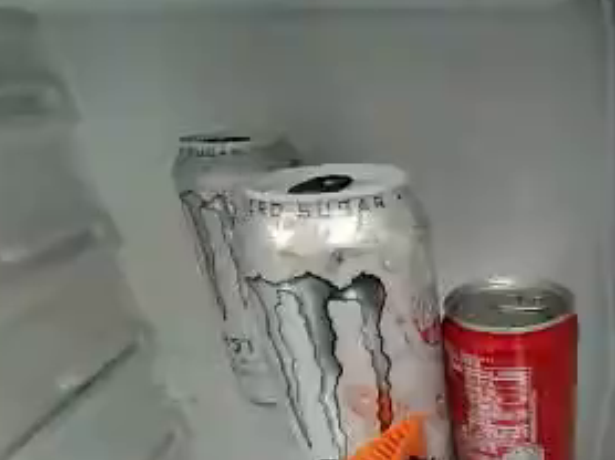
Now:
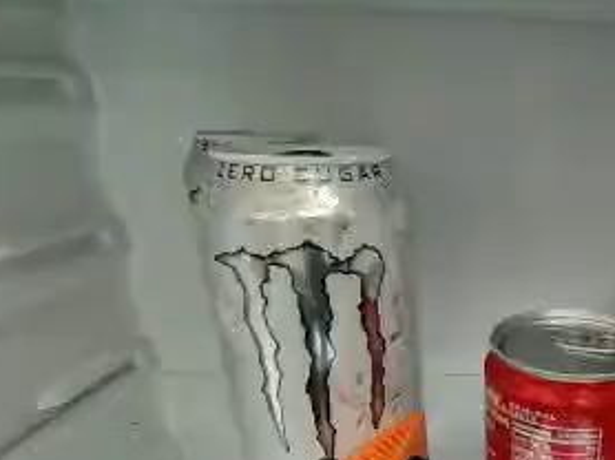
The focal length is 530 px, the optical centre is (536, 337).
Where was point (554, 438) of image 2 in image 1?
[496, 377]
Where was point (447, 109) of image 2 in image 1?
[401, 96]
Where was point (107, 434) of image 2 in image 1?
[120, 409]
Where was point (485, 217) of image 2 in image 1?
[444, 193]
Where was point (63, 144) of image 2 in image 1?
[50, 152]
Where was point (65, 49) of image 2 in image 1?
[41, 62]
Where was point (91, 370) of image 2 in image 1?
[100, 354]
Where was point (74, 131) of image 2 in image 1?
[58, 138]
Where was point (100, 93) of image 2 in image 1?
[78, 100]
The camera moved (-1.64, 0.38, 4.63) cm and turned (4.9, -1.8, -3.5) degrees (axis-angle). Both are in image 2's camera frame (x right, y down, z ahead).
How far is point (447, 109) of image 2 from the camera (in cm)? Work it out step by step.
In image 1: (401, 96)
Lens distortion: small
With the camera's turn undone = (401, 96) rotated by (-4.9, 1.8, 3.5) degrees = (436, 143)
Disparity in y = 143 - 109 = 34 px
Pixels from centre = 143 - 337 = -194 px
Depth = (focal length × move down - pixels from centre × move ahead) / disparity = (530 × 0.38 - (-194) × 4.63) / 34 = (201.4 - (-898.22)) / 34 = 1099.62 / 34 = 32.3 cm
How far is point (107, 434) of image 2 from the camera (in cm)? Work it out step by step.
In image 1: (120, 409)
Lens distortion: small
With the camera's turn undone = (120, 409) rotated by (-4.9, 1.8, 3.5) degrees = (136, 429)
Disparity in x = 136 - 107 = 29 px
Pixels from centre = 136 - 536 = -400 px
Depth = (focal length × move right - pixels from centre × move ahead) / disparity = (530 × (-1.64) - (-400) × 4.63) / 29 = (-869.2 - (-1852)) / 29 = 982.8 / 29 = 33.9 cm
